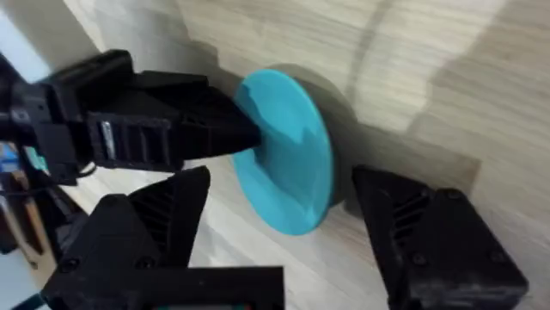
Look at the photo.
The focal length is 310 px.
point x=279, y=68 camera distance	0.214 meters
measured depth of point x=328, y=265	0.257 meters
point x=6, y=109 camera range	0.200 meters
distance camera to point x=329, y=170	0.178 meters
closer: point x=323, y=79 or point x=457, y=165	Point x=457, y=165
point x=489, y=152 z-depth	0.157 meters
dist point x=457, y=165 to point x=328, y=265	0.135 meters
